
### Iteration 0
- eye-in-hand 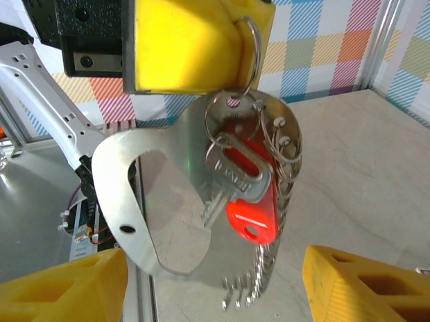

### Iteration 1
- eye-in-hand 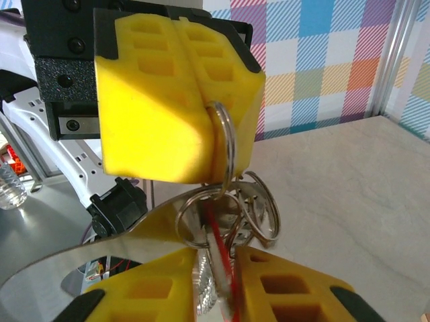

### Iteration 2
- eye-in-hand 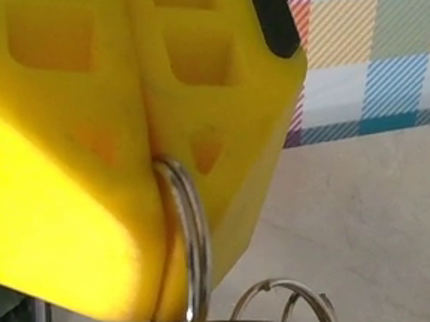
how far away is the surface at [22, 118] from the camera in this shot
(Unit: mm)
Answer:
61 mm
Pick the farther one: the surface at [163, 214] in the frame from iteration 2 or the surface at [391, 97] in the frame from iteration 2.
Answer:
the surface at [391, 97] in the frame from iteration 2
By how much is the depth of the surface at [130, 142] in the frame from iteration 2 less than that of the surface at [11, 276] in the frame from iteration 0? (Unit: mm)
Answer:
371 mm
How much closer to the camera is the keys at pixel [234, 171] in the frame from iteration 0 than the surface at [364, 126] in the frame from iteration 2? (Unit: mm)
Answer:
759 mm
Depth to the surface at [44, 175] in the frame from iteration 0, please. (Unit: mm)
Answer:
609 mm
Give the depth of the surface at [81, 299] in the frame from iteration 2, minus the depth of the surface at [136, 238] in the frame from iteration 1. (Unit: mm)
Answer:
-24 mm
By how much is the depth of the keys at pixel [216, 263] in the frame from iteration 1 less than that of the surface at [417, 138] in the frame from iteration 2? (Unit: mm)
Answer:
695 mm
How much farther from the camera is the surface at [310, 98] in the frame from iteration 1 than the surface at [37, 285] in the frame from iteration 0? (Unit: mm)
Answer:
717 mm
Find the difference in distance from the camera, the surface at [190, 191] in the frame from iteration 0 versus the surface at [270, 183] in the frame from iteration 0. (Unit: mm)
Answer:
467 mm
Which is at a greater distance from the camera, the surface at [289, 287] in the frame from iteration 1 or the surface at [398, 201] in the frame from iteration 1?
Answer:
the surface at [398, 201] in the frame from iteration 1
